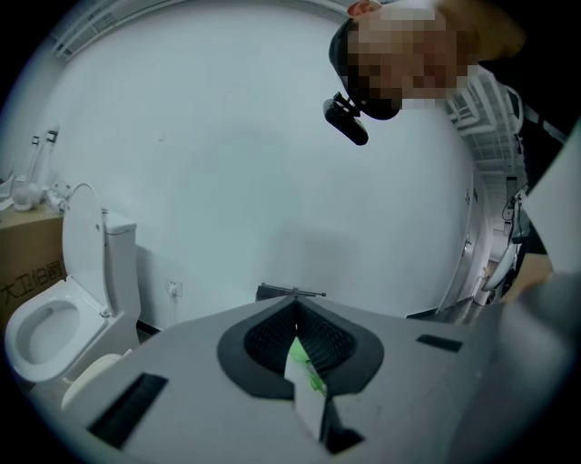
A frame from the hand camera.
Q: How far from the camera would you say the point at [334, 280] is in cm? No need to be exact.
A: 61
Q: Quick one: depth of the point at [203, 223] in cm? No need to be exact.
A: 47
Q: distance from the point at [328, 260] to the point at [292, 280] in cm? No need to be exact.
A: 18
Q: Which is the more faraway one, the point at [234, 241] or the point at [328, 260]?
A: point at [328, 260]
Q: For this image, determine the depth of the point at [313, 246]. [cm] No need to be exact.
A: 57
Q: Is the point at [292, 280] less than 30 cm away from where the picture was taken? Reply YES or NO.
A: NO
Q: Guess how far the point at [219, 289] is from the lens. [cm] No need to be exact.
A: 52
